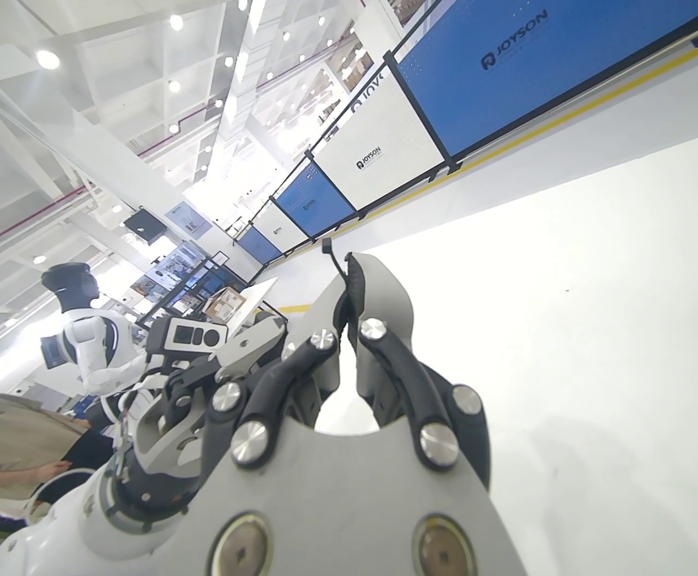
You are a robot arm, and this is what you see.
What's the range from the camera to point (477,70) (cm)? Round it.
181 centimeters
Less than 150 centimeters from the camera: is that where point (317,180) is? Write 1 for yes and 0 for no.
0
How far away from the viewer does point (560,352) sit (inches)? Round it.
10 inches
